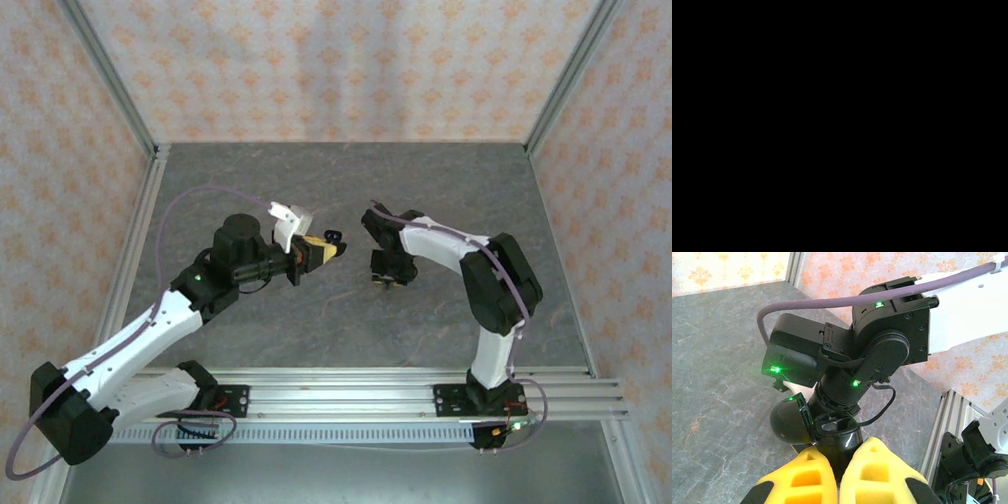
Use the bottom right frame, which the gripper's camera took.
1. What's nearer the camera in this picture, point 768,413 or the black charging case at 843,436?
The black charging case at 843,436 sits closer.
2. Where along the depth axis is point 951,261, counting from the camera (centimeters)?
Depth: 54.8 centimeters.
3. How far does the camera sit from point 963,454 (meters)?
0.413 meters, roughly.
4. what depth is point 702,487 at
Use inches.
Somewhere near 11.1 inches.
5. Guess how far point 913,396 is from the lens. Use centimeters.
59.4 centimeters from the camera.
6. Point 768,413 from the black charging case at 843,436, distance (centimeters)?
They're about 33.9 centimeters apart.
